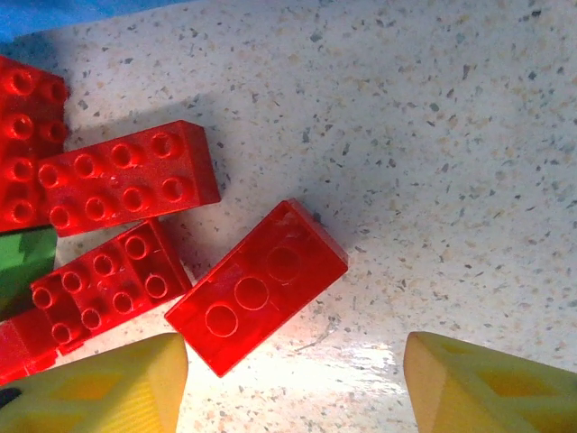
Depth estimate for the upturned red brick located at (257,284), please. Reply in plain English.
Depth: 124 mm.
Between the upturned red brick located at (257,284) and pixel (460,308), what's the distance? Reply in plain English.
Just about 78 mm.
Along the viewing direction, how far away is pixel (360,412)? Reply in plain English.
The camera is 146 mm from pixel (360,412).
